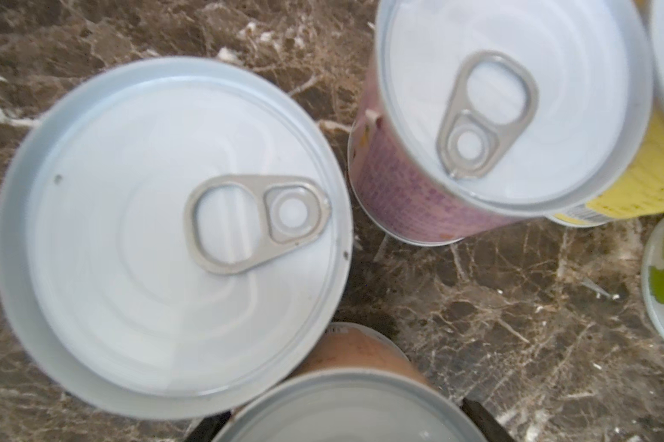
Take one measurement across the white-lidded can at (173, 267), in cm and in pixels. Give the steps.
True size ≈ 7.5 cm
Opposite edges: (163, 58), (181, 417)
Size in pixels = √((181 − 163)² + (417 − 58)²) = 359 px
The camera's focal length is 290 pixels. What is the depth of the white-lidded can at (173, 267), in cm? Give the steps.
Depth = focal length × true size ÷ size in pixels = 290 × 7.5 ÷ 359 = 6.1 cm
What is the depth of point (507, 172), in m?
0.073
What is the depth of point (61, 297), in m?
0.062
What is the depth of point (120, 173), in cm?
6.5
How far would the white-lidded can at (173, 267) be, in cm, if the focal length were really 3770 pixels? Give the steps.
Depth = focal length × true size ÷ size in pixels = 3770 × 7.5 ÷ 359 = 78.8 cm
